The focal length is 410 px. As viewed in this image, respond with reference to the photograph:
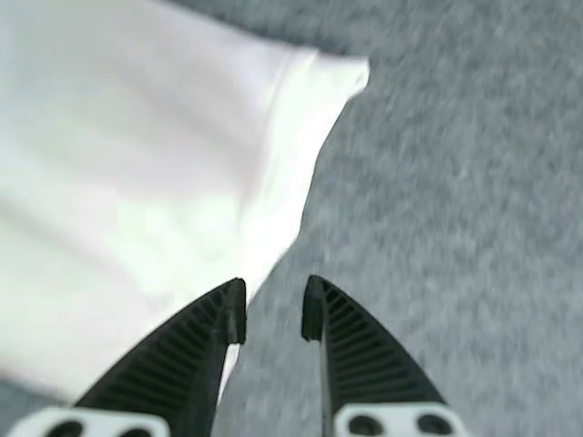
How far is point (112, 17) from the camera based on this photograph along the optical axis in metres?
0.165

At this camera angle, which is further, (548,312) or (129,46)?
(548,312)

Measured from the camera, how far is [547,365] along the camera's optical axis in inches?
7.65

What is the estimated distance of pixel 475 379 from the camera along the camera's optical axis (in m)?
0.195

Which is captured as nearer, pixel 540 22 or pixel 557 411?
pixel 540 22

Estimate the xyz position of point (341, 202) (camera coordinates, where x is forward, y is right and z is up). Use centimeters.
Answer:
(18.1, 2.4, 0.5)

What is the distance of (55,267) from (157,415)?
5.09 inches

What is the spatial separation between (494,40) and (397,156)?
0.061 meters

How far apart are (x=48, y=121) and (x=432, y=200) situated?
165 millimetres

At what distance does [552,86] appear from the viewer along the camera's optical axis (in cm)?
17.6

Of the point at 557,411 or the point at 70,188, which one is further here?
the point at 557,411

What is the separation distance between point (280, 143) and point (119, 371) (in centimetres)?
11.4

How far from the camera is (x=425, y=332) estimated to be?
19.1cm

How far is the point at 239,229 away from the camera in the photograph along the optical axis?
18.1 cm

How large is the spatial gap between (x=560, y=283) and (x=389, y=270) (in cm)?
7.8

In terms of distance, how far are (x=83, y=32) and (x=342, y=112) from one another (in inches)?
4.29

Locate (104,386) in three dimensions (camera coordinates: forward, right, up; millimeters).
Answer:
(83, -36, -34)

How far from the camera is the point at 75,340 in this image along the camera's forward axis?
18.7 cm

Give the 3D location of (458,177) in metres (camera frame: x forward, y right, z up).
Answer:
(0.181, 0.075, 0.016)

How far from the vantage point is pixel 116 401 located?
0.079 meters

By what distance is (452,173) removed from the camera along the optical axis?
18.0 cm
